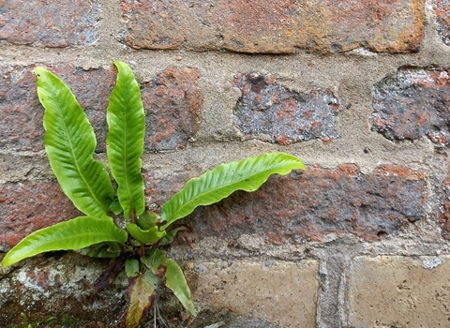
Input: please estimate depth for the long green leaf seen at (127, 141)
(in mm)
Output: Around 501 millimetres.
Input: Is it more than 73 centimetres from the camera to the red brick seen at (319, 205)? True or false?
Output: False.
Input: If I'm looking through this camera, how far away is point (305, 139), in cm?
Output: Around 53.4 centimetres.
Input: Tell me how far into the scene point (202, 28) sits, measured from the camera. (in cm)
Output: Around 52.7 centimetres.
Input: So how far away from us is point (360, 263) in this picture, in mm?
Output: Around 533 millimetres.
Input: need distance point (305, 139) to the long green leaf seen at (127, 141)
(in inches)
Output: Around 5.5 inches.
